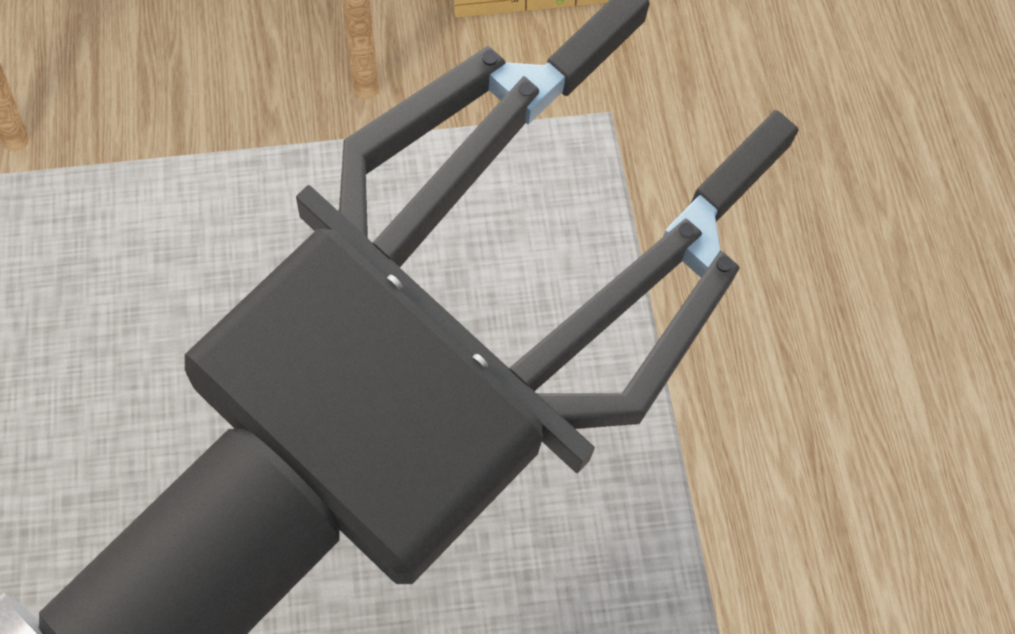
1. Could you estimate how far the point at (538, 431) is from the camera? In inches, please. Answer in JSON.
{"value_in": 19.0}
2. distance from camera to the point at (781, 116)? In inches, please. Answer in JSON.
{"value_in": 20.5}
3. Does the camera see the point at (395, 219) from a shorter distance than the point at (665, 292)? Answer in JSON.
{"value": true}
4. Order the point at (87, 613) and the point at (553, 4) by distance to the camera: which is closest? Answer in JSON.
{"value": "point at (87, 613)"}
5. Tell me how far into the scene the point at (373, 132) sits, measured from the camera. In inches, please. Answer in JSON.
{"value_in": 20.2}
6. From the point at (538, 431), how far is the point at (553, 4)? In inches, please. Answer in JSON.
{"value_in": 59.3}
